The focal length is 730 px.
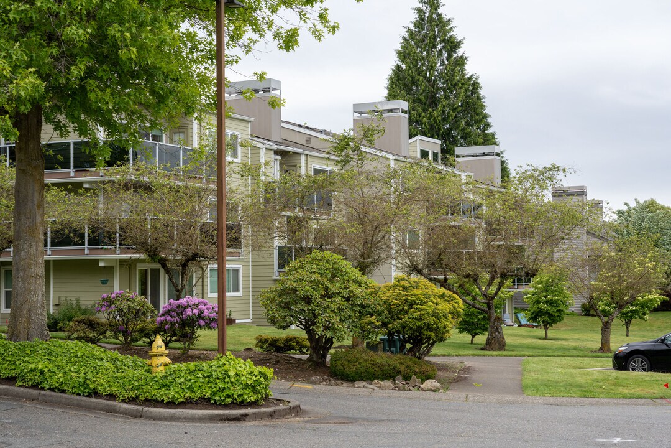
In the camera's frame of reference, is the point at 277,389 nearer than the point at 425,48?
Yes

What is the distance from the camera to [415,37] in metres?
67.8

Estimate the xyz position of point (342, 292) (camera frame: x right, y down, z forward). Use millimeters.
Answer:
(153, 1606, 17062)

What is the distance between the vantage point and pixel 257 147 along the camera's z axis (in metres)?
34.2

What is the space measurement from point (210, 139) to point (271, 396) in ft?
47.8

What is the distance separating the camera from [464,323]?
3447 cm

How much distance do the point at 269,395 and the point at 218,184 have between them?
12.2 ft

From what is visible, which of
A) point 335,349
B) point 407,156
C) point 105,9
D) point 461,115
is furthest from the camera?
point 461,115

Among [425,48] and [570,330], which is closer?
[570,330]

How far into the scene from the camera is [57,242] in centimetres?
3058

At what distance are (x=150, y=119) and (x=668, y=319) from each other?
155 feet

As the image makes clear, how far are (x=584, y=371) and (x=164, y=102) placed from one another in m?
12.7

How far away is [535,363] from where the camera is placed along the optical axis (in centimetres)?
2159

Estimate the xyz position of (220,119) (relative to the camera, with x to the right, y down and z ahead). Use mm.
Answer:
(-2000, -1816, 12727)

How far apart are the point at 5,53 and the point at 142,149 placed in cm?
568

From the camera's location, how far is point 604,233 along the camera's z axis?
3144 centimetres

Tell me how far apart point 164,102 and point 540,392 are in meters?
10.2

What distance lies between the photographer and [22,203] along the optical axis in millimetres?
14211

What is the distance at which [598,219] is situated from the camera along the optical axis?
28516 mm

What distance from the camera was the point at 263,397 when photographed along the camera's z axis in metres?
12.1

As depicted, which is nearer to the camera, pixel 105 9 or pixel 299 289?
pixel 105 9

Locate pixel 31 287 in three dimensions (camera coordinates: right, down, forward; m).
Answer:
(-5.93, 1.23, 14.26)

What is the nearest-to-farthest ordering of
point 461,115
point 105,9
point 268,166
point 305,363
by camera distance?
point 105,9 → point 305,363 → point 268,166 → point 461,115
